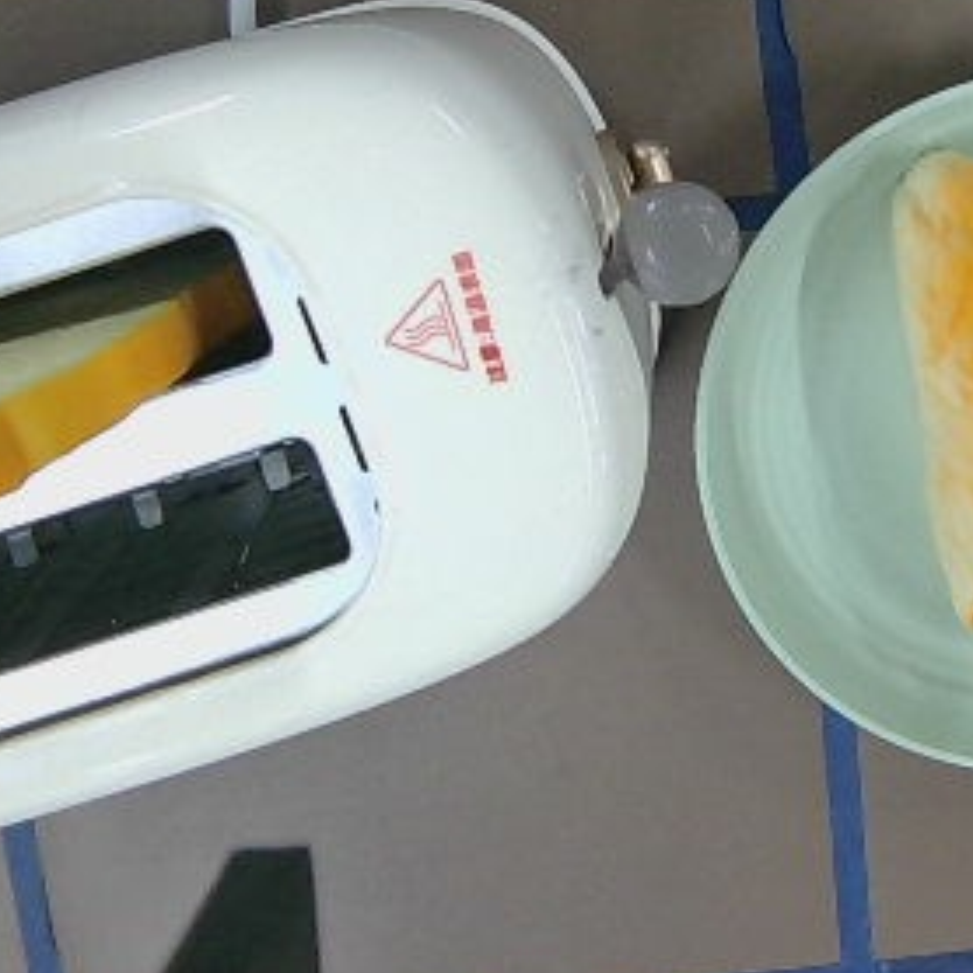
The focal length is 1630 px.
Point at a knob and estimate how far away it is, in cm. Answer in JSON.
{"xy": [680, 236], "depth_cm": 31.0}
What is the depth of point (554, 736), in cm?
47.6
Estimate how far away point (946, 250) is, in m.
0.412
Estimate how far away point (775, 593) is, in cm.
44.8
